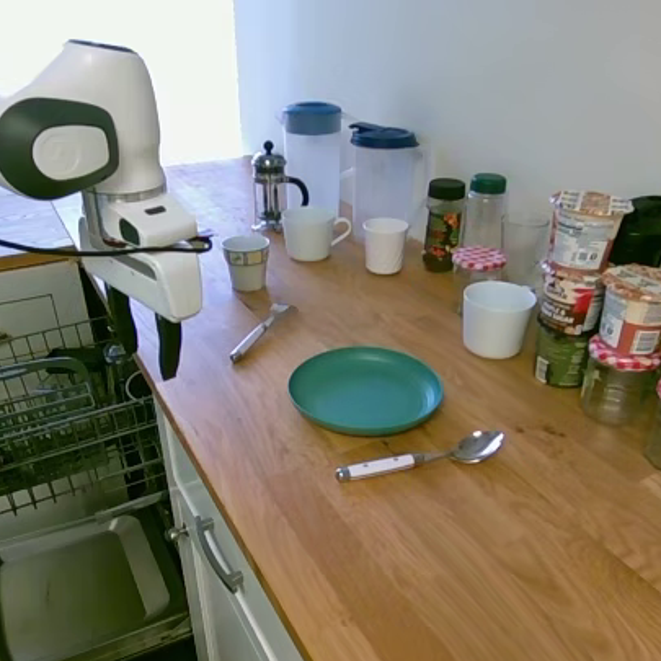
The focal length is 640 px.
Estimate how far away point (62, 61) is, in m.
0.56
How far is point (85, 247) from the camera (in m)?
0.75
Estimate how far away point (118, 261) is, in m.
0.70
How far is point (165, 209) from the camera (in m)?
0.65
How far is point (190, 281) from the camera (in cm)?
65.4
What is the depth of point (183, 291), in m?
0.65
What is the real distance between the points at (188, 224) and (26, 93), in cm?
17.6
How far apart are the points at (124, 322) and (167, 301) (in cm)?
15.6
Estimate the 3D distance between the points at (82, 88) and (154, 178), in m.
0.10
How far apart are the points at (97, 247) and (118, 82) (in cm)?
20.5
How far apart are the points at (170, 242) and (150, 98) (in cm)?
13.6
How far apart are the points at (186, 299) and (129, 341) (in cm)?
17.4
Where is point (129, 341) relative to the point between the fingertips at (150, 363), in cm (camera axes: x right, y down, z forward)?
-3.0, -2.7, 1.4
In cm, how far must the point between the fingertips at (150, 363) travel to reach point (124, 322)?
5.9
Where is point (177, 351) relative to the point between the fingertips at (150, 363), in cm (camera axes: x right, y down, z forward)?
4.3, -1.1, -4.6
